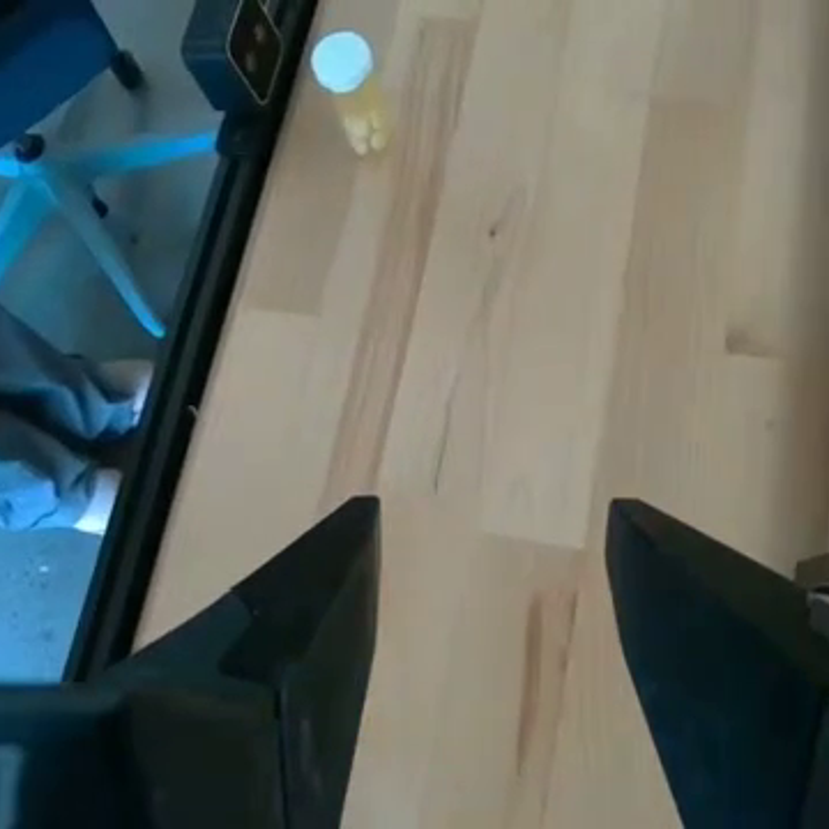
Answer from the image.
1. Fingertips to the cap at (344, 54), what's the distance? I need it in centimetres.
28.9 cm
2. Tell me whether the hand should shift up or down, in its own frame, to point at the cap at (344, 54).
up
